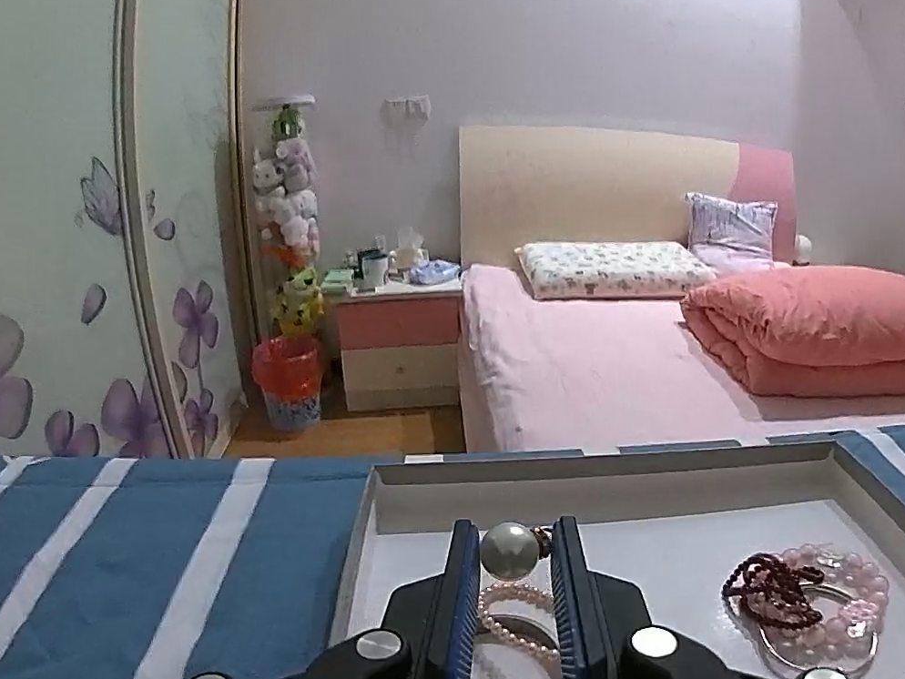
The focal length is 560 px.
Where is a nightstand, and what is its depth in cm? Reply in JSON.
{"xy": [398, 336], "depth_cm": 195.5}
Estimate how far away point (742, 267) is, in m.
1.969
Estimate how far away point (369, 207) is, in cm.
208.3
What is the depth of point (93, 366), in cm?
103.6
